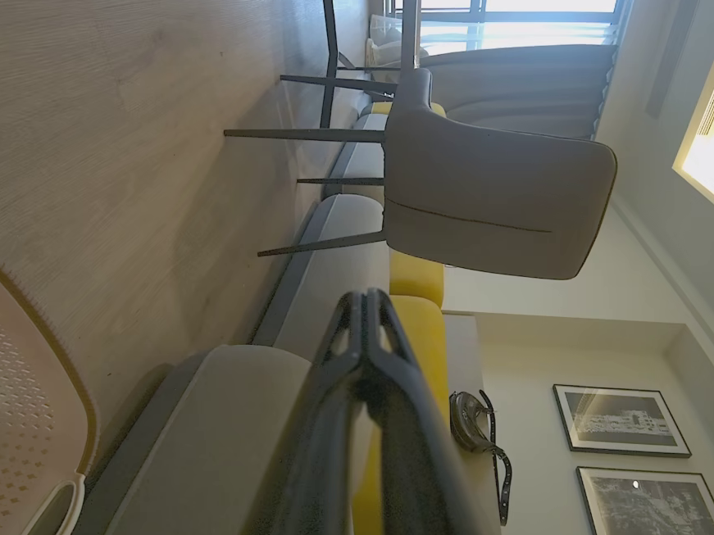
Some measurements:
The estimated distance from the surface at (364,38) to the surface at (638,280) is 9.4 ft.
A straight line from the surface at (679,525) to the surface at (202,47) would be 9.9 ft long.
The distance from the camera to the surface at (679,525) is 6.6 ft.
The depth of the surface at (364,38) is 10.4 ft.
The real-world distance between the surface at (643,0) and the surface at (635,443) is approximately 11.1 ft.
The depth offset of the surface at (638,280) relative to the surface at (202,47) is 6.6 ft.
The distance from the camera to the surface at (643,0) is 9.8 ft.
